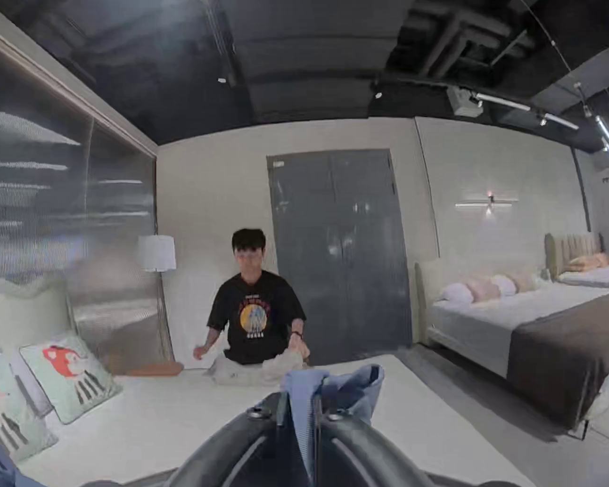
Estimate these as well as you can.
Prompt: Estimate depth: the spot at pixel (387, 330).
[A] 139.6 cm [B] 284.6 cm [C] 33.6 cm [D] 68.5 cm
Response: B

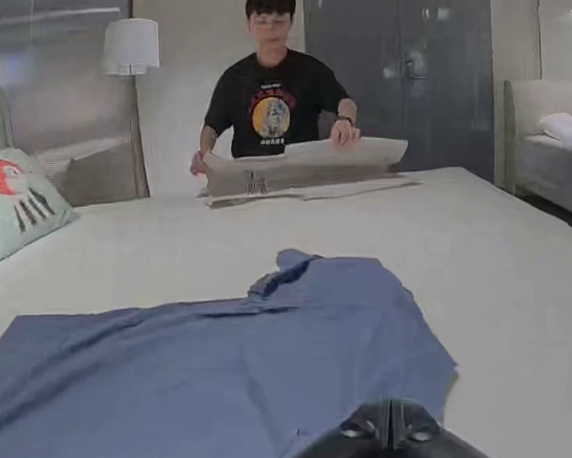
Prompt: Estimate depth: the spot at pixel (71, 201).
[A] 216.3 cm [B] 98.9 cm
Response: A

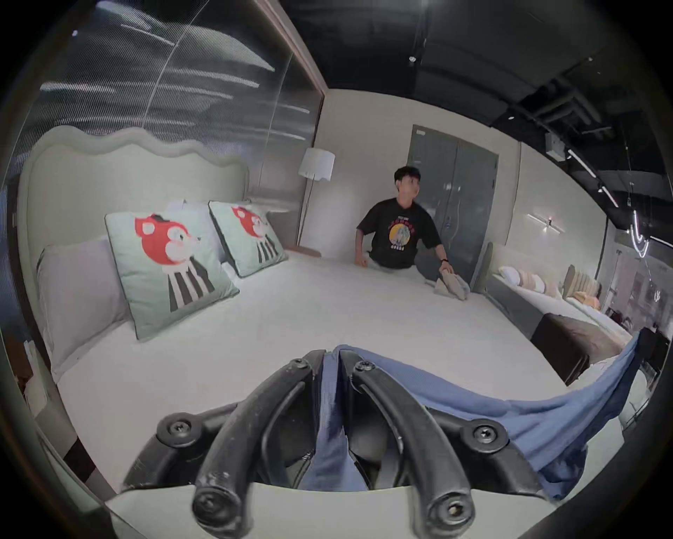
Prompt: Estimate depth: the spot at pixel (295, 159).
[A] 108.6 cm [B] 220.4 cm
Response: B

